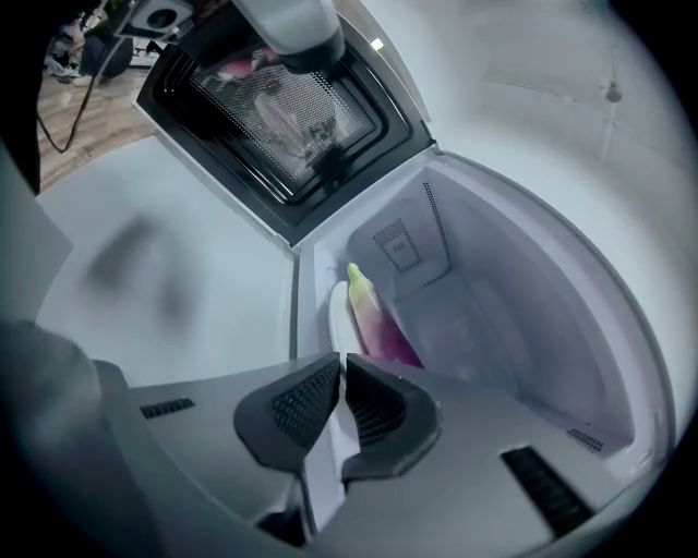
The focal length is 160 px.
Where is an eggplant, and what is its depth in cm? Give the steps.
Location: (376, 322)
Opposite edges: (359, 331), (389, 313)
Size in pixels = √((389 − 359)² + (331 − 313)²) = 35 px
Physical size ≈ 3.2 cm
Depth = focal length × physical size ÷ size in pixels = 160 × 3.2 ÷ 35 = 14.6 cm
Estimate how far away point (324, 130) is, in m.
0.154
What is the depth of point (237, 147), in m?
0.149
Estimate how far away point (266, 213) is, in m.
0.204
